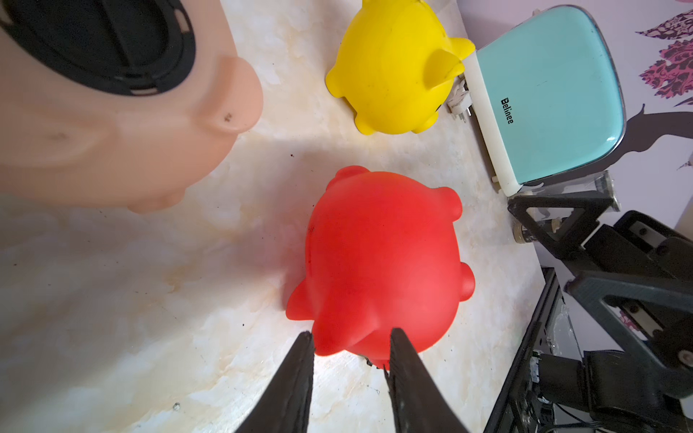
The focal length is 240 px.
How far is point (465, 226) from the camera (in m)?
0.378
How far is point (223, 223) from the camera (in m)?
0.163
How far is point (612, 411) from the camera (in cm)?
30.7
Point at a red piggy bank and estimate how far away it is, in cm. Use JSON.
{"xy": [388, 277], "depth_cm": 12.2}
